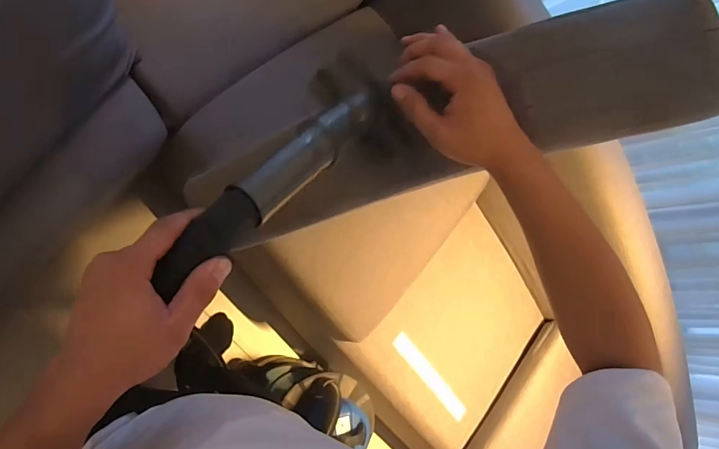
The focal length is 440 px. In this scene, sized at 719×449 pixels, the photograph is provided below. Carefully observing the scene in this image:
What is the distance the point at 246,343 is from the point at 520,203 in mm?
1205

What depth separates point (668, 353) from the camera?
1.50 metres

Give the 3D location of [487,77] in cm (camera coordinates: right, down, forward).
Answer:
(11.0, -12.9, 35.6)

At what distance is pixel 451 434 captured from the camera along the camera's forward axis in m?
1.39

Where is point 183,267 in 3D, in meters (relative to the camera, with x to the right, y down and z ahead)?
(-0.116, 0.026, 0.274)

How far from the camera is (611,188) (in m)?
1.24

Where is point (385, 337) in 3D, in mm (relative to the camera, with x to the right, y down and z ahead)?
(77, 336, 1289)

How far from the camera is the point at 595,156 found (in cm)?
120.8

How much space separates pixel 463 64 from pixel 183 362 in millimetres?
1119

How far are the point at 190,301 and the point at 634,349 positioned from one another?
1.202ft

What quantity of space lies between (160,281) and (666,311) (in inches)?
73.43

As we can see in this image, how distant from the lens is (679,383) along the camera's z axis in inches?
63.86

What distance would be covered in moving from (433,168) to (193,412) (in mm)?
358

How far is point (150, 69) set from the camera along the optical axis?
0.90 meters

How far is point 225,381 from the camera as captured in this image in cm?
95.6

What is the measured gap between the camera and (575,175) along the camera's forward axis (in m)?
1.20

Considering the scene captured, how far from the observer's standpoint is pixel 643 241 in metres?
1.35
